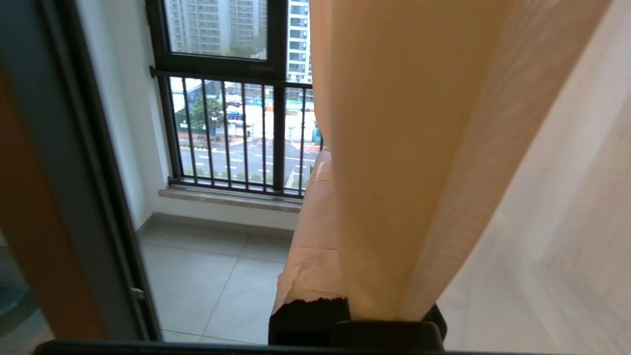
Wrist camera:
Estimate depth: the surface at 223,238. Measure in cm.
211.5 cm.

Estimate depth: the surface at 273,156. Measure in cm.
203.9 cm.

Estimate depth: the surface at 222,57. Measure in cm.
178.3 cm.

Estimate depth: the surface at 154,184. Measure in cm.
206.7 cm.

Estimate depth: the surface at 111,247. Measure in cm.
41.5 cm.

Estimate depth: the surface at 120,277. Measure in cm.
44.5 cm.

